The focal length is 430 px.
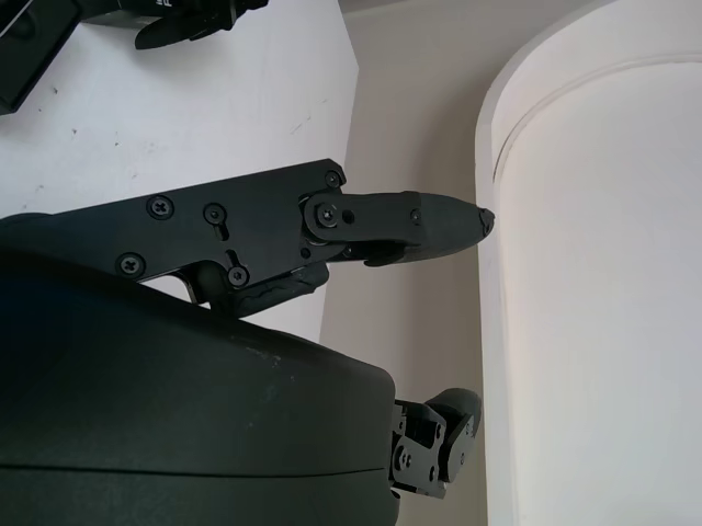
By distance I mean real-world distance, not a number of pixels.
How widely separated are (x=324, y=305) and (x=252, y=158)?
1.198ft

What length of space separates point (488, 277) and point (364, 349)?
0.259 metres

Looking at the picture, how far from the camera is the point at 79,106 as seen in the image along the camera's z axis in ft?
0.979

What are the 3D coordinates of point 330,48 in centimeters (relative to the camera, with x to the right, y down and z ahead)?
(-5.9, -42.8, 85.1)

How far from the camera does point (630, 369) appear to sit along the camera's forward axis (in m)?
0.676

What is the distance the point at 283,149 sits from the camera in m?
0.651

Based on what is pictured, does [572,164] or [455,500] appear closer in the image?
[455,500]

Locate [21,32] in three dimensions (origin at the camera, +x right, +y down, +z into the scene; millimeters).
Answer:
(-174, -119, 220)

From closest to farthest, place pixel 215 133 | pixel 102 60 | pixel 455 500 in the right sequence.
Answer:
pixel 102 60
pixel 215 133
pixel 455 500

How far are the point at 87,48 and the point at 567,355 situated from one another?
29.19 inches

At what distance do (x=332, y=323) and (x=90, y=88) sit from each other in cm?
58.7

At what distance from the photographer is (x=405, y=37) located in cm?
104.8

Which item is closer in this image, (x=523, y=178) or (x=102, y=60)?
(x=102, y=60)

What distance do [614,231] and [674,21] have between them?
16.44 inches

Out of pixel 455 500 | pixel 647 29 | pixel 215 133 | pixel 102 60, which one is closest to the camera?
pixel 102 60

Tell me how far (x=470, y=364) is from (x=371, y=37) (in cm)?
84.0

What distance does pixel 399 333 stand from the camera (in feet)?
2.533

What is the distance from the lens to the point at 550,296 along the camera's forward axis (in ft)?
2.479

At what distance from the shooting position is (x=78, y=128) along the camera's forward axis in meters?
0.298

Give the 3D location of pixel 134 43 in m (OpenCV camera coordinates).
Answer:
(-0.184, -0.180, 0.348)

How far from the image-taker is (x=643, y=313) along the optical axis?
69.9 cm

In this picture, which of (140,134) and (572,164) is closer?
(140,134)

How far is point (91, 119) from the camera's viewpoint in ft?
1.011
